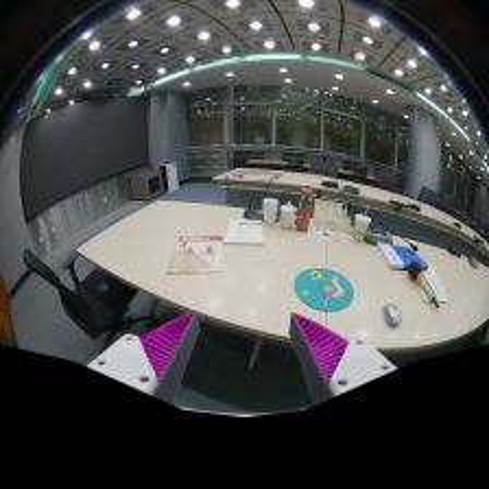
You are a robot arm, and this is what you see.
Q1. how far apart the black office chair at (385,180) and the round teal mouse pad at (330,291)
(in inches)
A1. ~140.2 inches

